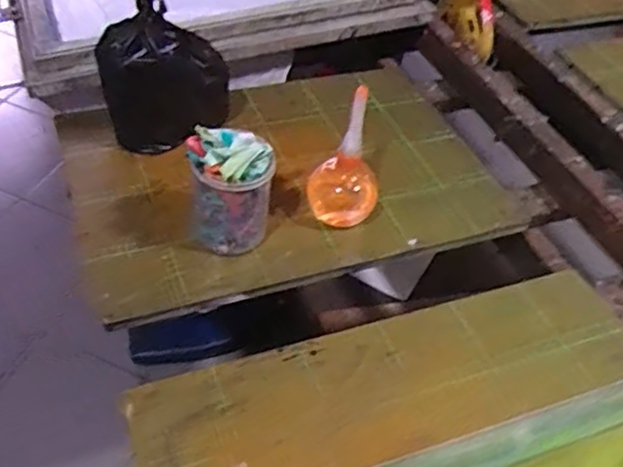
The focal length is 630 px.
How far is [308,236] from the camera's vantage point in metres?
0.817

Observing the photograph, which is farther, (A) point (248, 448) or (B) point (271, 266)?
(B) point (271, 266)

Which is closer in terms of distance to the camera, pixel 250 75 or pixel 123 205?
pixel 123 205

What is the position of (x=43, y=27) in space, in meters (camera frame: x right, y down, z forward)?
(-0.448, -0.345, 1.042)

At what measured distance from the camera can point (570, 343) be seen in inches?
29.96

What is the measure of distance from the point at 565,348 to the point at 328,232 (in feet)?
1.031

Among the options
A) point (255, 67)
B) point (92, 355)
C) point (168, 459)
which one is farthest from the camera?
point (92, 355)

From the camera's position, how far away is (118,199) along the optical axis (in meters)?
0.822

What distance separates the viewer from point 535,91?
1092mm

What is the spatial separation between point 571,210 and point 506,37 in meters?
0.396

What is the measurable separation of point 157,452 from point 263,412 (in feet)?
0.371

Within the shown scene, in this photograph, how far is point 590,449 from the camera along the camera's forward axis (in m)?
0.590

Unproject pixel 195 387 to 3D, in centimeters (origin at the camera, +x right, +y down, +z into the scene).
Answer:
(-12.1, 16.1, 65.3)

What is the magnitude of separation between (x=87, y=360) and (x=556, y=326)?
3.876 feet

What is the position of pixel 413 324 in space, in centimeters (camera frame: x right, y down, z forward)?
(11.8, 10.7, 74.9)

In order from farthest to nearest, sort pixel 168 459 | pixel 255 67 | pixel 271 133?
1. pixel 255 67
2. pixel 271 133
3. pixel 168 459

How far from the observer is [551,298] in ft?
2.638

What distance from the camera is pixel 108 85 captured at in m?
0.829

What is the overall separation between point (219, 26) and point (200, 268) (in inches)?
17.35

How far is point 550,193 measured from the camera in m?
0.945

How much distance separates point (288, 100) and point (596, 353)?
1.839 feet

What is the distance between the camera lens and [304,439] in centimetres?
63.5
